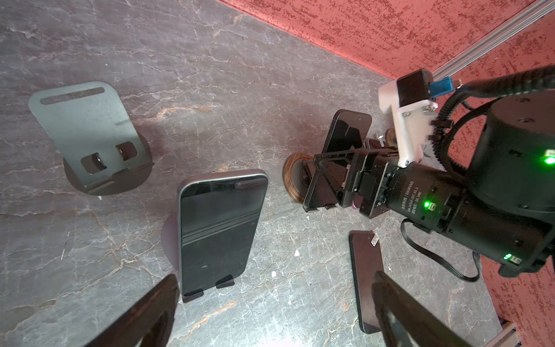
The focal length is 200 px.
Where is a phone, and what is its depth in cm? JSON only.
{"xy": [220, 201], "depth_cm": 15.3}
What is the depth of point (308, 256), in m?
0.317
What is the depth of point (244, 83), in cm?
37.0
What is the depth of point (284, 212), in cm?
32.2
